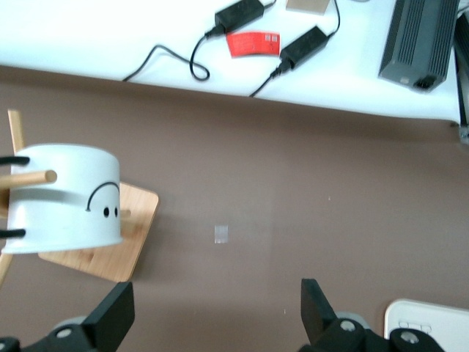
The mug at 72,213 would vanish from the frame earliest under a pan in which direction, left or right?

right

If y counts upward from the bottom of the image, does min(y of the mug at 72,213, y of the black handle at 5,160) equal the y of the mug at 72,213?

yes

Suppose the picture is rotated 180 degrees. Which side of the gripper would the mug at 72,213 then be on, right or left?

right

